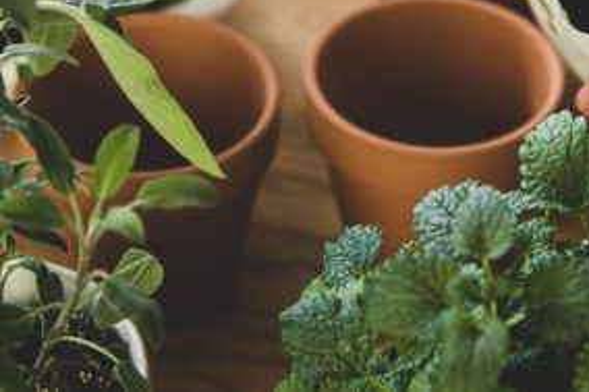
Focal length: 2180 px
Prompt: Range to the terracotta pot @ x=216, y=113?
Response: 79 centimeters.

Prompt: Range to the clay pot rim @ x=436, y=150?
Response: 72 centimeters.

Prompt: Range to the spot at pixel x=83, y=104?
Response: 78 centimeters.

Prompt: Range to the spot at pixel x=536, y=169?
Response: 61 centimeters.

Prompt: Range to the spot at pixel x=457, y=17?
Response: 80 centimeters.

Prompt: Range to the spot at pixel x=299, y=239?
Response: 80 centimeters.

